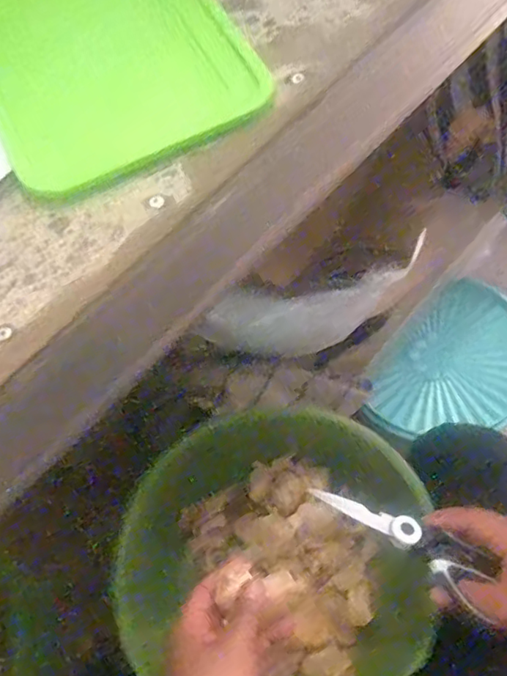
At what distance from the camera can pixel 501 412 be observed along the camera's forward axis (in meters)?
0.832

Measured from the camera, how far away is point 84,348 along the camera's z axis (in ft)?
1.026

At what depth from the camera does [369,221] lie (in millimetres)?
598

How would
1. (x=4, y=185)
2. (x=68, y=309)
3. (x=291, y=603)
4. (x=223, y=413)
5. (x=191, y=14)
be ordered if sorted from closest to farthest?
1. (x=68, y=309)
2. (x=4, y=185)
3. (x=191, y=14)
4. (x=291, y=603)
5. (x=223, y=413)

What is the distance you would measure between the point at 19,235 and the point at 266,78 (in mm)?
166

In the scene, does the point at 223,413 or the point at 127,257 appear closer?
the point at 127,257

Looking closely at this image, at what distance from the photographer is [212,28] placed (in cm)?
38.1

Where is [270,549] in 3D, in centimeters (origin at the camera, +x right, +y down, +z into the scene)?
(1.8, 22.8, 61.0)

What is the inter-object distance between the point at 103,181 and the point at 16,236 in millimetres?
55

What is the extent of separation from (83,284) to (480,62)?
0.682 meters

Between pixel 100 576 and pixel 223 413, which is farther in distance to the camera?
pixel 223 413

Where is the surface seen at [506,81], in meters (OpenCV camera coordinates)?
(0.330, -0.331, 0.775)

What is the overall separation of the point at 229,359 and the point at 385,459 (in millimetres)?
204

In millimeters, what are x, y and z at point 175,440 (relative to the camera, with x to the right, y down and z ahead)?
(-84, 111, 628)

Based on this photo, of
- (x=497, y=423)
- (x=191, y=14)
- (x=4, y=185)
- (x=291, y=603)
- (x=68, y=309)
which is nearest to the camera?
(x=68, y=309)

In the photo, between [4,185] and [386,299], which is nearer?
[4,185]

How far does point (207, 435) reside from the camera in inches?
25.10

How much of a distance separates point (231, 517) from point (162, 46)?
44.8 centimetres

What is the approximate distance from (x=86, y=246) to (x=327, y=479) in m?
0.410

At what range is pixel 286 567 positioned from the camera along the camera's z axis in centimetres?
60.2

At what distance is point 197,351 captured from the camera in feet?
2.103

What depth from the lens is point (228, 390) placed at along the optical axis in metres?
0.647

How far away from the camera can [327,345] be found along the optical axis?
2.178 ft
